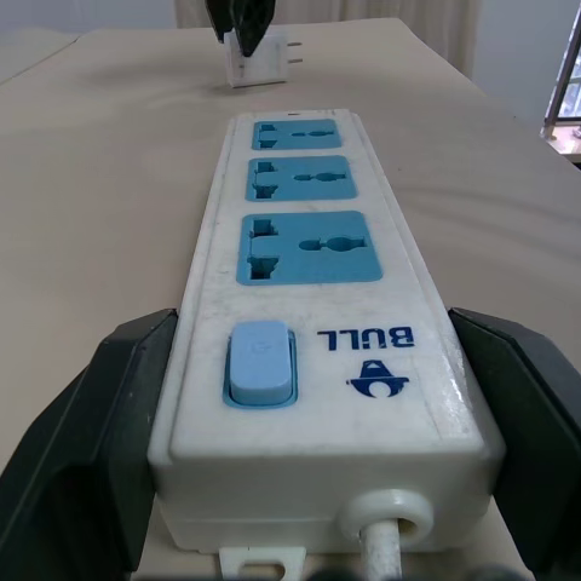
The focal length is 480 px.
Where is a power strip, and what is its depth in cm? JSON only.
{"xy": [324, 414], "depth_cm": 7.9}
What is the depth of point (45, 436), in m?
0.063
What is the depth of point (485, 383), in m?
0.080
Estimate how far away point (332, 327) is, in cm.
9.5
